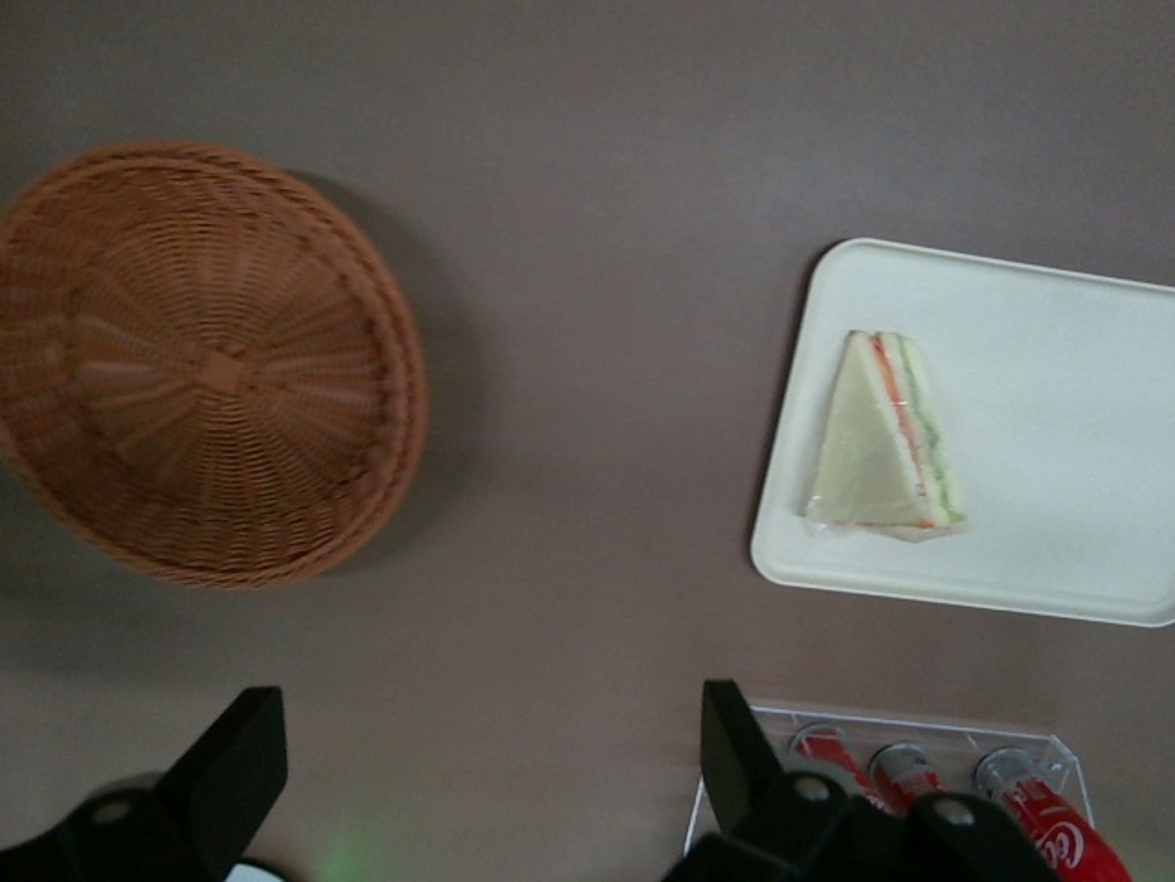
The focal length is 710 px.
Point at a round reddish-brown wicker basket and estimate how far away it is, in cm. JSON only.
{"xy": [213, 405], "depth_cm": 51.0}
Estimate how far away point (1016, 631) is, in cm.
59.0
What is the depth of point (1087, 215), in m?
0.499
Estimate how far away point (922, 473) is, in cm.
52.8
